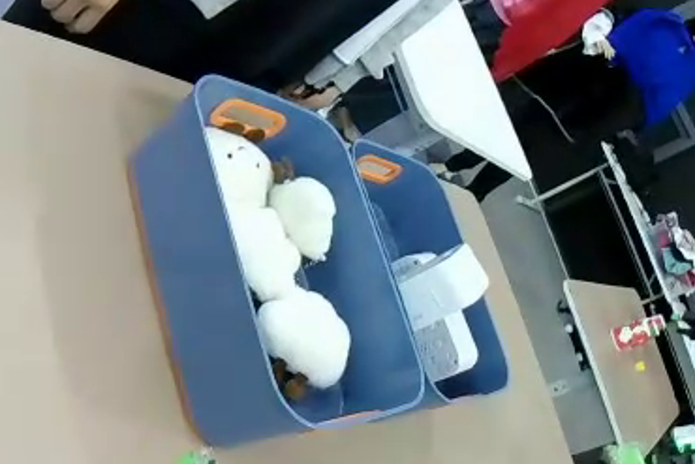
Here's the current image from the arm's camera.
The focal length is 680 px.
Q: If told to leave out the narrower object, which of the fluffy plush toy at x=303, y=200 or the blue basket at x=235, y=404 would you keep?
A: the blue basket
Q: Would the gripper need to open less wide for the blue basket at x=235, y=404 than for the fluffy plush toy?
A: no
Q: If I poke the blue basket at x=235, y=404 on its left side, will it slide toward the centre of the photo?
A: yes
